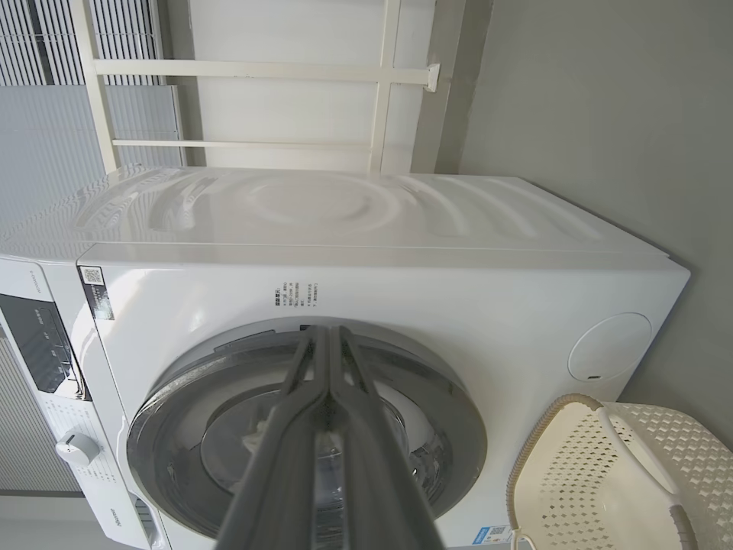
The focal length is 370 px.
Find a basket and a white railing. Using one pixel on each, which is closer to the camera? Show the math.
Basket: pixel (695, 501), depth: about 30.2 cm
White railing: pixel (383, 75), depth: about 98.7 cm
Comparison: 30.2 < 98.7
Closer to the camera: basket
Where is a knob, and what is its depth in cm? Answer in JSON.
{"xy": [78, 449], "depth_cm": 49.1}
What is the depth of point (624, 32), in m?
0.501
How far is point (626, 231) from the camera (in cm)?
49.5
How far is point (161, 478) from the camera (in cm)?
48.1
